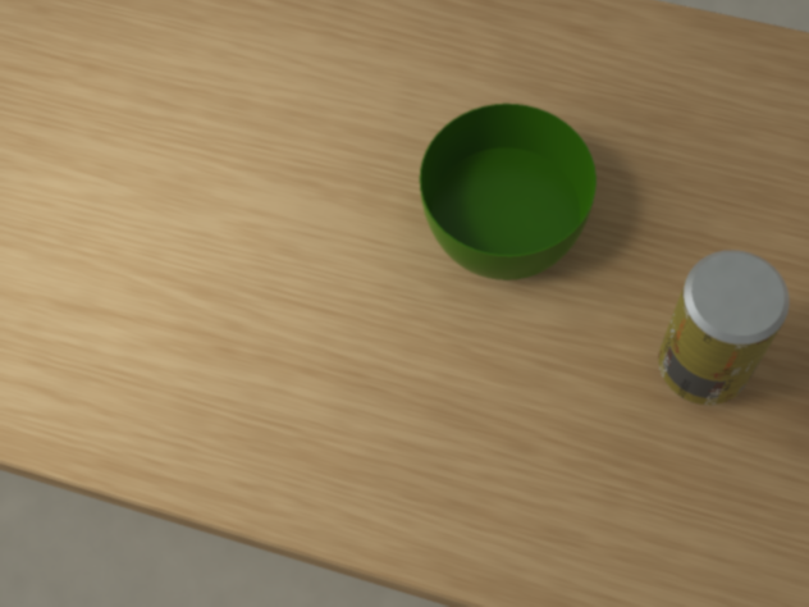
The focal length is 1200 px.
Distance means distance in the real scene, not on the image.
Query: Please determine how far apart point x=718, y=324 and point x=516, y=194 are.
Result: 9.1 inches
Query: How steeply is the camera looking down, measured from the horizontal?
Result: 65 degrees
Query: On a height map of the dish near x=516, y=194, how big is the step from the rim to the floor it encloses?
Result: 2.0 inches
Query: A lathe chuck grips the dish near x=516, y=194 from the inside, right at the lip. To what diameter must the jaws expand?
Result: 5.0 inches
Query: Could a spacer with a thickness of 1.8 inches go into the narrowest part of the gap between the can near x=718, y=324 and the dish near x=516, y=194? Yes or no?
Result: yes
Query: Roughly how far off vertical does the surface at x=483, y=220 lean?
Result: 90 degrees
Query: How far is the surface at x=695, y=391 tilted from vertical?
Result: 0 degrees
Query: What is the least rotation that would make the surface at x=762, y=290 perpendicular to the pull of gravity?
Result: 0 degrees
